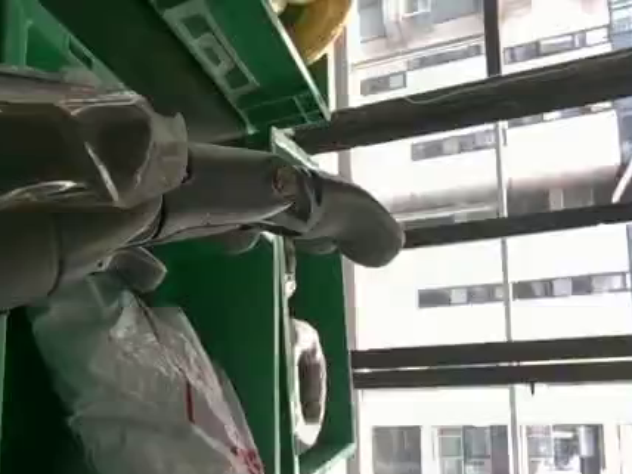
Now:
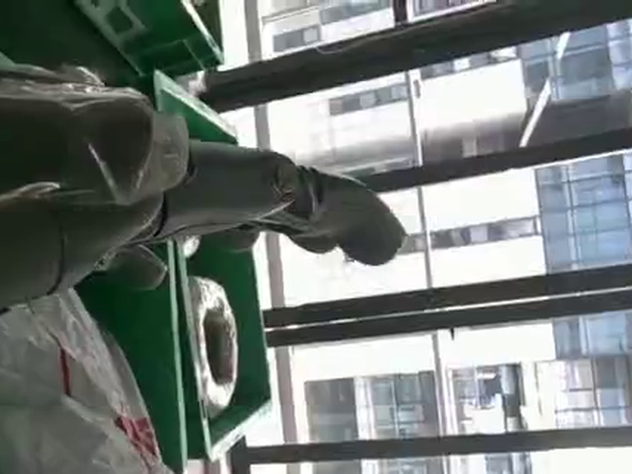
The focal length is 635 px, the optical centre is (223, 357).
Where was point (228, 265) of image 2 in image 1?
[321, 308]
